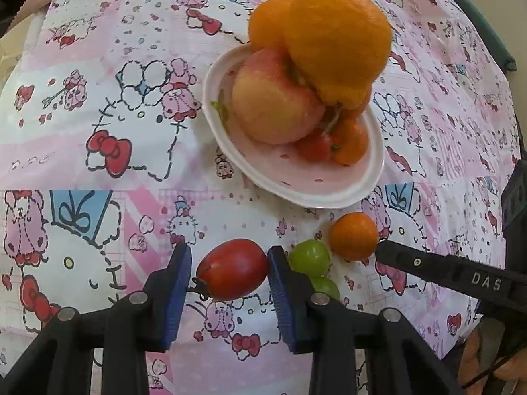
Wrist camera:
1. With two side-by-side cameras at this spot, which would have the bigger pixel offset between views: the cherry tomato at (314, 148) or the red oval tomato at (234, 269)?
The red oval tomato.
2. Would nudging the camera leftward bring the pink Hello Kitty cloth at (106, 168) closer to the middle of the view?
Yes.
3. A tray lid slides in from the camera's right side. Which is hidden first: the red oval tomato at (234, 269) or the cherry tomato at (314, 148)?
The cherry tomato.
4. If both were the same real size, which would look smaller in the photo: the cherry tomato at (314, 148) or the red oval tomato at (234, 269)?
The cherry tomato.
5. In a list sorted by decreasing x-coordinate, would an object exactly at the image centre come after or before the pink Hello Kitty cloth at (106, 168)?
Before.
